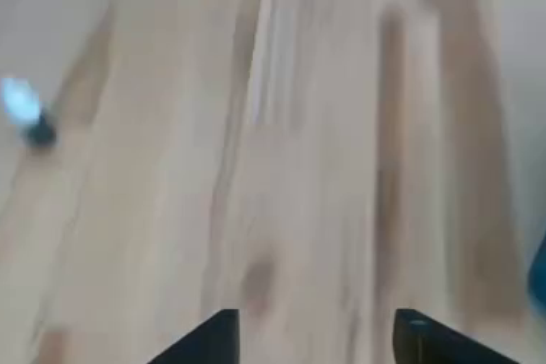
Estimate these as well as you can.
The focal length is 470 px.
**Question:** Along the gripper's pointing direction, would the white cap near x=18, y=94 lie beyond a 0.27 m advance? True or false?
**Answer:** false

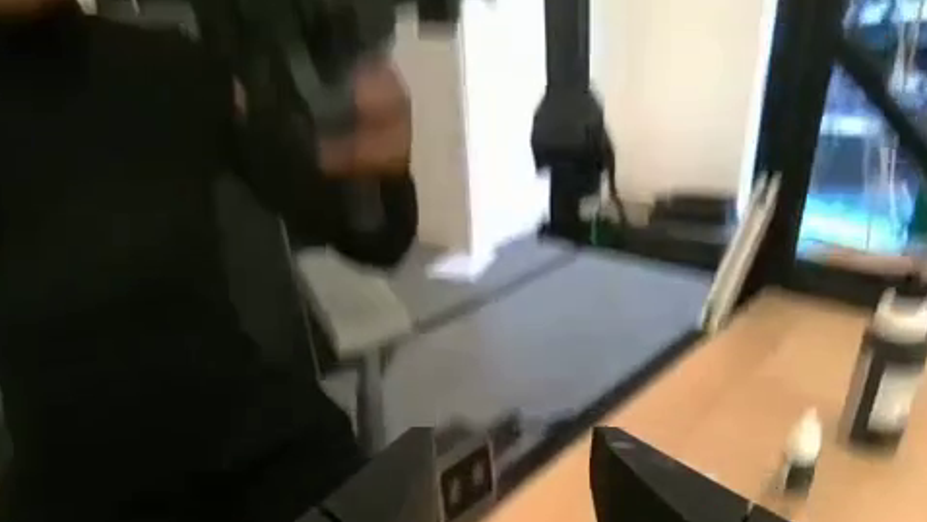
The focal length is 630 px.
**Question:** Along the gripper's pointing direction, would the white-capped bottle near x=887, y=379 lie beyond a 0.1 m advance? True or false?
**Answer:** true

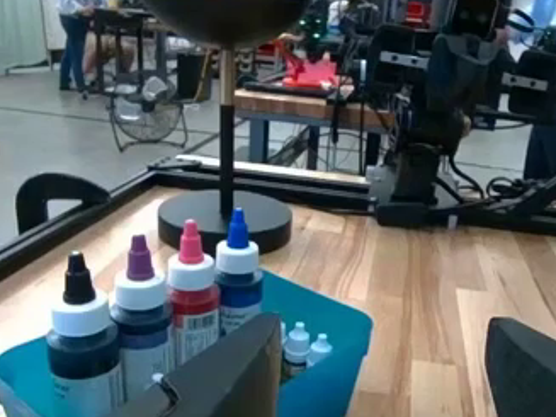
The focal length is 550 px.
**Question:** Along the gripper's pointing direction, would the blue-capped bottle near x=240, y=279 lie beyond a 0.6 m advance? True or false?
**Answer:** false

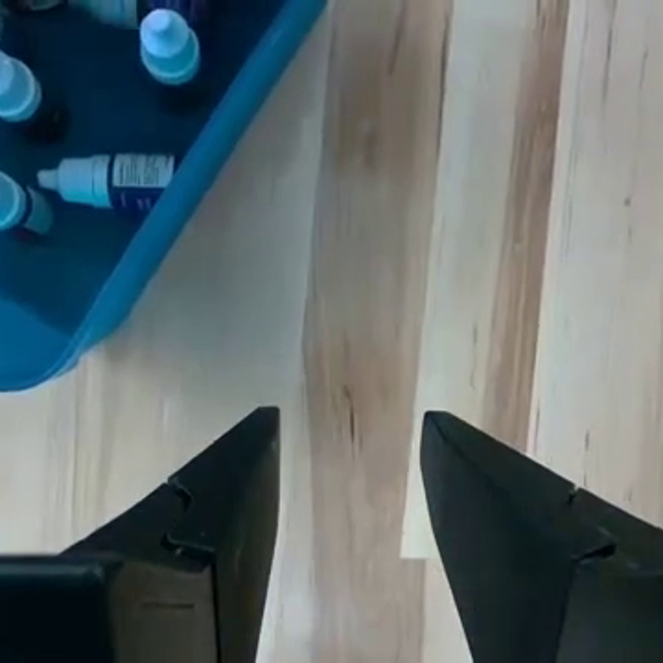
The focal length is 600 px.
**Question:** Along the gripper's pointing direction, would the cap near x=170, y=48 lie beyond a 0.04 m advance? True or false?
**Answer:** true

